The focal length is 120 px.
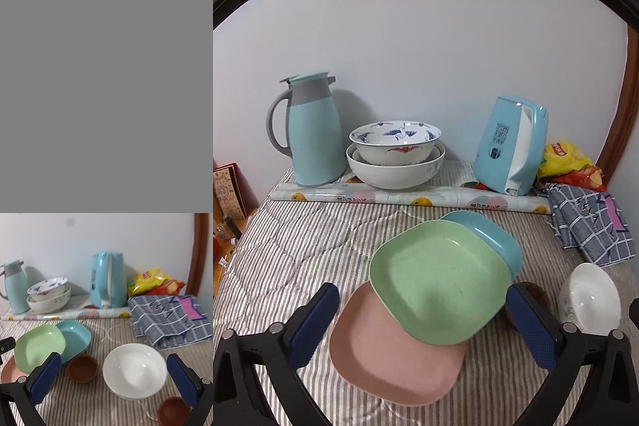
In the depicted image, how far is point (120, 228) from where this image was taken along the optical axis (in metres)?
0.411

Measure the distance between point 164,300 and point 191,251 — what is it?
1.197 feet

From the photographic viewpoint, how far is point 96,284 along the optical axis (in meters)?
0.416

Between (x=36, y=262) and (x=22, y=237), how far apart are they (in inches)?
6.55

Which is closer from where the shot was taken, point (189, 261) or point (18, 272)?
point (18, 272)

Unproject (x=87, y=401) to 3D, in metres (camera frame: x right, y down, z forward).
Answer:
(-0.042, 0.168, 0.214)

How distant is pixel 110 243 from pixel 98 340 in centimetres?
39.3

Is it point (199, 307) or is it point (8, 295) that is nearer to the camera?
point (199, 307)

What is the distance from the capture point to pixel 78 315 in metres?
0.418

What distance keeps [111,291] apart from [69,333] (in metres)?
0.196

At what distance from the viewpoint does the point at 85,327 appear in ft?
1.315

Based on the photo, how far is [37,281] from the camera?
542 mm

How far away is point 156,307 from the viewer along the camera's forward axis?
36.7cm

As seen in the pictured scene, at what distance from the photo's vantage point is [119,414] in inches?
7.47

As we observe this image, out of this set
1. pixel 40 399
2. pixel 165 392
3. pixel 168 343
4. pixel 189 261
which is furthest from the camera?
pixel 189 261

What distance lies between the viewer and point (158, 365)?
0.222 m

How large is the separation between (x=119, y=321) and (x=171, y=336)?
0.176 meters

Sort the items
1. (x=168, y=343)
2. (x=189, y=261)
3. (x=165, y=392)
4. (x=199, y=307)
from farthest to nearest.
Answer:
(x=189, y=261) → (x=199, y=307) → (x=168, y=343) → (x=165, y=392)

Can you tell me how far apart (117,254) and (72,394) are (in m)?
0.419

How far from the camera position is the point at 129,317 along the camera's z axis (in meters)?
0.417

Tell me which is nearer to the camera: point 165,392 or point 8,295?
point 165,392

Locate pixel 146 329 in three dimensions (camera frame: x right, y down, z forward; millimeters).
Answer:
(102, 26, 306)

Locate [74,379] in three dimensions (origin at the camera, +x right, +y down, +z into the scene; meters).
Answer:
(-0.069, 0.125, 0.235)
